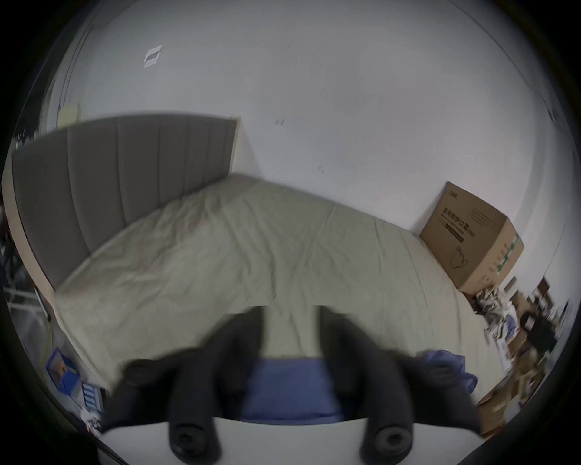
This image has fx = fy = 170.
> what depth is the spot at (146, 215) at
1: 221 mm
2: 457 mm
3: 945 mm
2: 457 mm
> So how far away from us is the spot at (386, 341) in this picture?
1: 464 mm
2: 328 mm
2: 328 mm
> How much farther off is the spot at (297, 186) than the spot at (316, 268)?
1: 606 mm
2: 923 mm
1: 606 mm
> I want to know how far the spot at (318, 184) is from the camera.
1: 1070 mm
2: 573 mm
1: 1070 mm
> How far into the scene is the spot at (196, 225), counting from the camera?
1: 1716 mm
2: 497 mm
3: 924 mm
2: 497 mm
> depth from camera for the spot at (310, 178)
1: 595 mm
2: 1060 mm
2: 1060 mm
